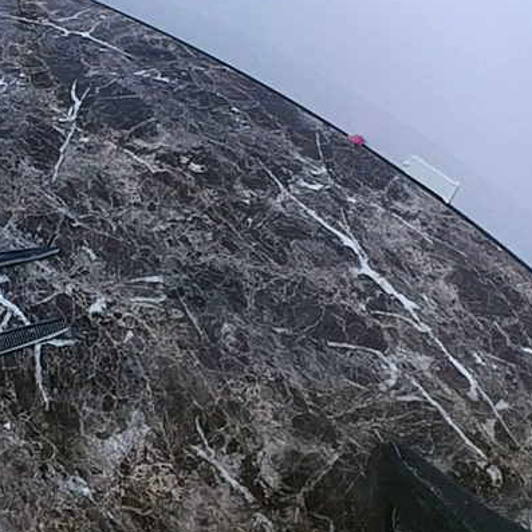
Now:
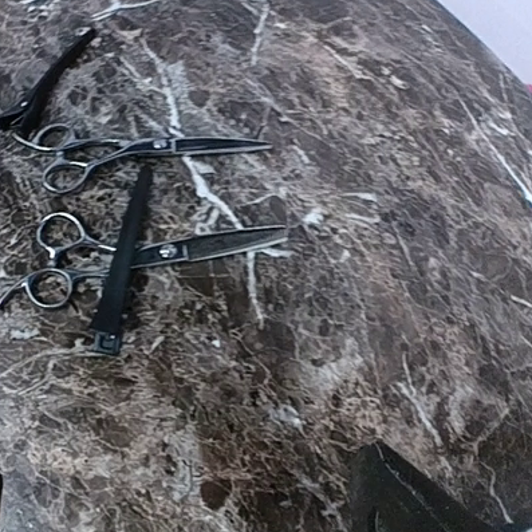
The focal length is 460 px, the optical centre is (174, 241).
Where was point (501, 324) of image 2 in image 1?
[317, 373]
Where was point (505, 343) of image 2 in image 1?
[324, 390]
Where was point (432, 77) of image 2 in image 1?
[235, 154]
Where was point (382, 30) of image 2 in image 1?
[187, 122]
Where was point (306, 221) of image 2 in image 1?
[90, 311]
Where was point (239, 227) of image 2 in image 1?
[27, 324]
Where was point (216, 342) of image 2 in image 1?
[7, 425]
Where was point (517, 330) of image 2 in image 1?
[339, 374]
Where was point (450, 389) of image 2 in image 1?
[257, 445]
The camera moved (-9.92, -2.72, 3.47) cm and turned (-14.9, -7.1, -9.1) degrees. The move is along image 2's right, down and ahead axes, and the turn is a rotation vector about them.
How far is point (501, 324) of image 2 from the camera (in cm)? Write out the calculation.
Same point in image 1: (317, 373)
Lens distortion: too large to triangulate
Estimated depth ≈ 25.1 cm
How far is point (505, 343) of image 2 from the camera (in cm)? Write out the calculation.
Same point in image 1: (324, 390)
Lens distortion: too large to triangulate
Estimated depth ≈ 24.6 cm
